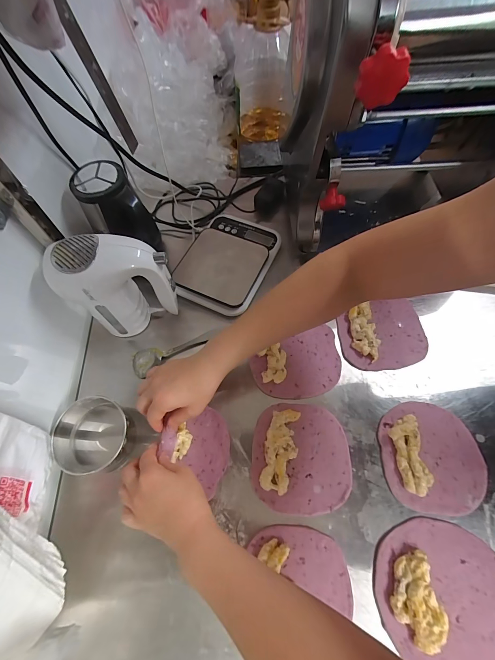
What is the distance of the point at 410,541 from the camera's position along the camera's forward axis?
375 millimetres

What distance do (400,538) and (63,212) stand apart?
64.6 cm

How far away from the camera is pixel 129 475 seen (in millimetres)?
354

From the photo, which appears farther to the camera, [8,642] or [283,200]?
[283,200]

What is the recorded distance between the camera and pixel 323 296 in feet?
1.061

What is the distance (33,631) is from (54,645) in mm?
25

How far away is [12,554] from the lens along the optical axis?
0.254 metres

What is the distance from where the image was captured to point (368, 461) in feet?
1.362

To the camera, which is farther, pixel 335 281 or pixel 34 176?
pixel 34 176

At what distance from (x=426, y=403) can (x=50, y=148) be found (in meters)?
0.671

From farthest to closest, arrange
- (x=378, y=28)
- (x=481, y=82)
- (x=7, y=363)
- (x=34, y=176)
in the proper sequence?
(x=7, y=363) → (x=34, y=176) → (x=481, y=82) → (x=378, y=28)

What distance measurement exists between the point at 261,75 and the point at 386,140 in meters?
0.462

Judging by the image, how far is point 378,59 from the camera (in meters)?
0.247

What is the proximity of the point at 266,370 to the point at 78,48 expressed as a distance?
0.479 meters

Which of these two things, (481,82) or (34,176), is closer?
(481,82)

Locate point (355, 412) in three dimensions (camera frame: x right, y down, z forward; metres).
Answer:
(0.158, 0.122, 0.442)

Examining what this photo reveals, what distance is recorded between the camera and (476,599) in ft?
1.153

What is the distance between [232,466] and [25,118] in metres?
0.537

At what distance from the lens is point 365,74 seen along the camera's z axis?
10.03 inches

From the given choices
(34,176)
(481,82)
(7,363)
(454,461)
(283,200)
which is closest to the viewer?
(481,82)

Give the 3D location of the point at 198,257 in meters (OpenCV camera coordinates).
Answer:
(-0.090, -0.130, 0.511)

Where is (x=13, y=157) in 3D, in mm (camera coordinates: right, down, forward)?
(-288, -211, 339)

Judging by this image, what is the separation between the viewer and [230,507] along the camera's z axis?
390 mm
